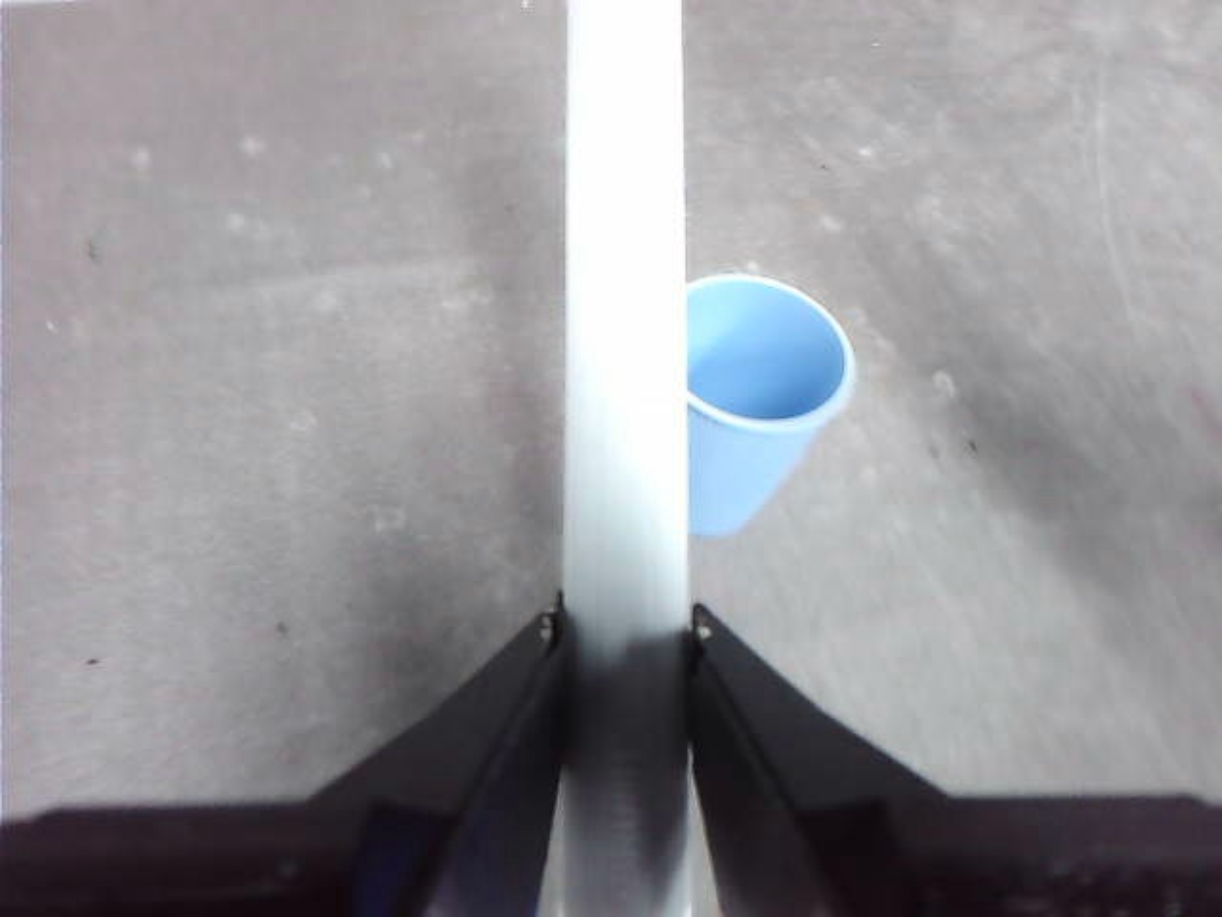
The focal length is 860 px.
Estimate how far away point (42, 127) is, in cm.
54.0
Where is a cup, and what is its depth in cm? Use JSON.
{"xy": [770, 358], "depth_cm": 39.9}
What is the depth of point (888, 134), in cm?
63.9
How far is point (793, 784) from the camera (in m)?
0.081
